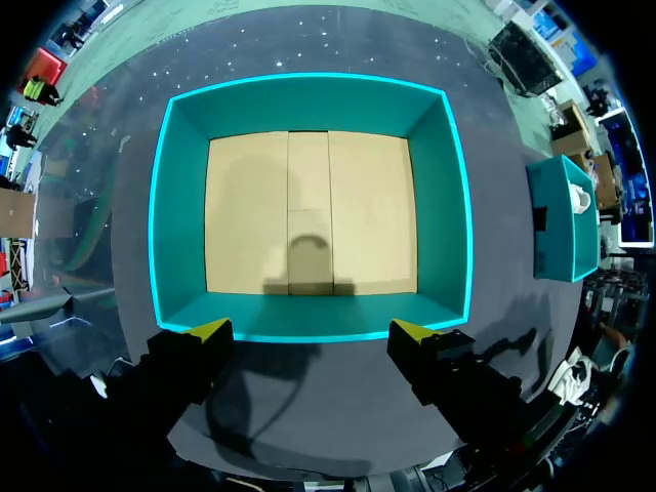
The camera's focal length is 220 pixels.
Of the spot at column 206, row 88 and the spot at column 436, row 294, the lower depth value goes to the spot at column 206, row 88.
The vector from the spot at column 326, row 116 to the spot at column 424, row 223 has a length of 22.4 cm.
The z-distance from the camera to the spot at column 312, row 379 is 34.2 cm.
The spot at column 282, row 297 is at a depth of 32.1 cm.
Comparing the spot at column 326, row 116 with the spot at column 226, row 244, the object at greater depth is the spot at column 226, row 244.
